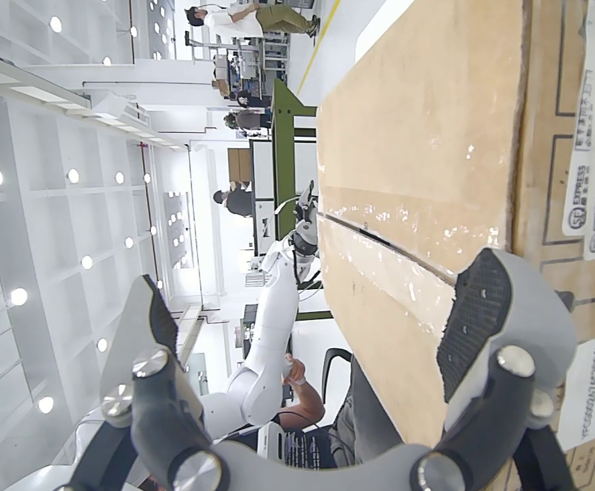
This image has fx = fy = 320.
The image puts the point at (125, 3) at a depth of 21 feet.
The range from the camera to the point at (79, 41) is 18 feet.
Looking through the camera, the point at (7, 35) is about 14 feet away.
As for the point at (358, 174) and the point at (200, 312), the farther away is the point at (200, 312).
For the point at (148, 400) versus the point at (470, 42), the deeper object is the point at (470, 42).
